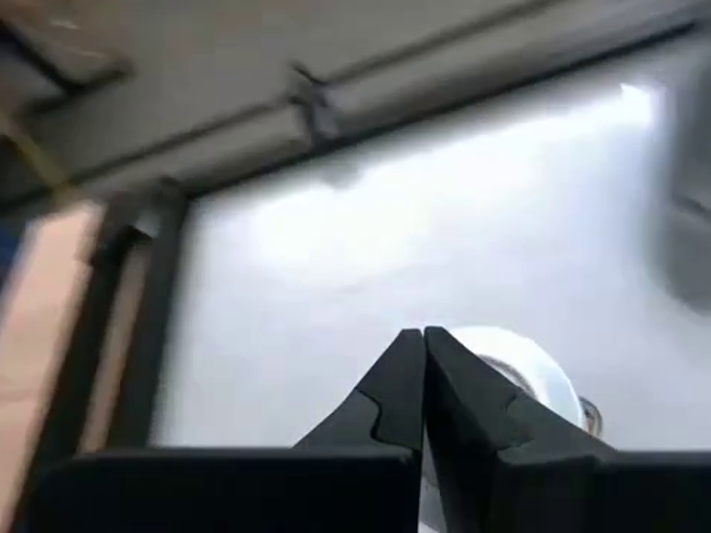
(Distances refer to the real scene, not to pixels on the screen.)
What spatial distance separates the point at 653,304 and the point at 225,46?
93.73 inches

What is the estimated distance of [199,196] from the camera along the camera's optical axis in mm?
351

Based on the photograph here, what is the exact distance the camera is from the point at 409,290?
0.244m

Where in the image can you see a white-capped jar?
(522, 369)

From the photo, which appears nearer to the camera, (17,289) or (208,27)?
(17,289)

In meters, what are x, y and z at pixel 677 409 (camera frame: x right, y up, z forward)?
(0.121, -0.054, 0.171)

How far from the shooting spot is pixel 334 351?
24.5 cm

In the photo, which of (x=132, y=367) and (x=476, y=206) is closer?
(x=476, y=206)

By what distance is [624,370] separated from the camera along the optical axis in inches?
7.29

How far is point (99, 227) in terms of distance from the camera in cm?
35.3

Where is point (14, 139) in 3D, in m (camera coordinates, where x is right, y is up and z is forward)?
(-1.849, 0.687, 2.701)

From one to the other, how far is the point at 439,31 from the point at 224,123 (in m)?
0.920

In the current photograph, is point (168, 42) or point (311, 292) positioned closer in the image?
point (311, 292)

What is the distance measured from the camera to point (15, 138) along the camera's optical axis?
2.692 meters

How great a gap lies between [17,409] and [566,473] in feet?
1.192

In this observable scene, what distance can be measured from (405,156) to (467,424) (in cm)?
23.7

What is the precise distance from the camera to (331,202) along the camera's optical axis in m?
0.295

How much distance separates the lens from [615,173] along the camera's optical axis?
226 millimetres
